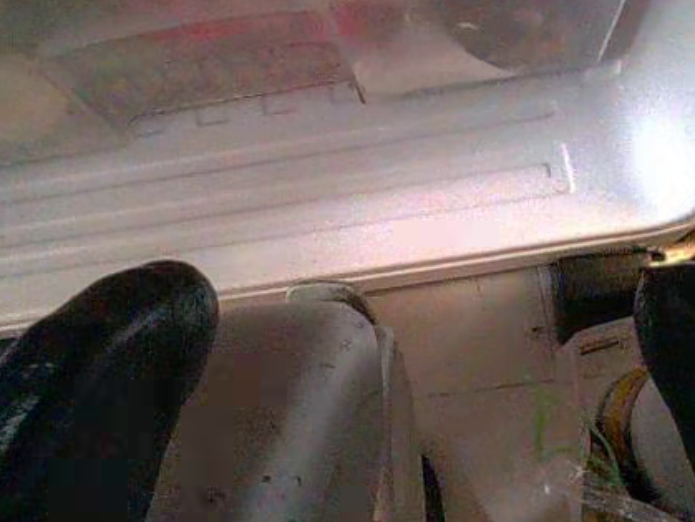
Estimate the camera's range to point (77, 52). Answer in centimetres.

The estimated depth of point (77, 52) from the camera is 42.0 centimetres.

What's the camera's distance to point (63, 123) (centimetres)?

Along the camera's viewing axis, point (63, 123) is 48.3 centimetres out.

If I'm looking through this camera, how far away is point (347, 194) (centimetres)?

Looking through the camera, point (347, 194) is about 44.1 centimetres away.

